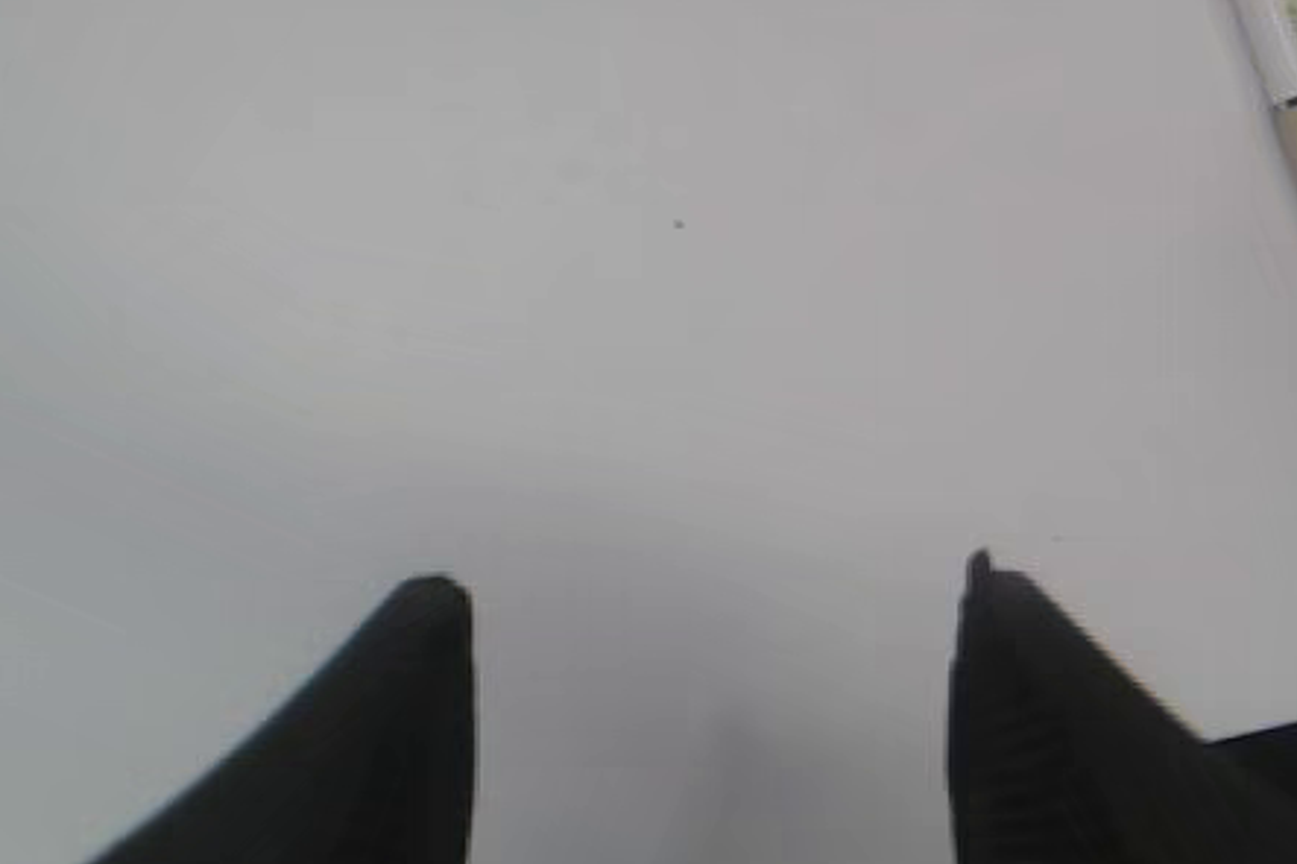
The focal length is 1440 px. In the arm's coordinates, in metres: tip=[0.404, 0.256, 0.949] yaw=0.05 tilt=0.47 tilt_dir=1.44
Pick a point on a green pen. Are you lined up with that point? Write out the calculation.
Green pen: at (1272, 7)
Spot straight below the gripper: (619, 527)
Gap right in the image ≈ 0.142 m
Gap up in the image ≈ 0.115 m
Image right, in the arm's axes = (cos(yaw), sin(yaw)) = (cos(0.05), sin(0.05)) = (0.999, 0.050)
Image up, in the arm's axes = (-sin(yaw), cos(yaw)) = (-0.050, 0.999)
Move = gap right · image right + gap up · image up = 0.142 · (0.999, 0.050) + 0.115 · (-0.050, 0.999) = (0.136, 0.122) m
Goal = tip + move = (0.404, 0.256) + (0.136, 0.122) = (0.540, 0.378) m
Distance to move = √(0.136² + 0.122²) = 0.183 m
Lined up (within 0.02 m)? 0.183 ≥ 0.02, so no
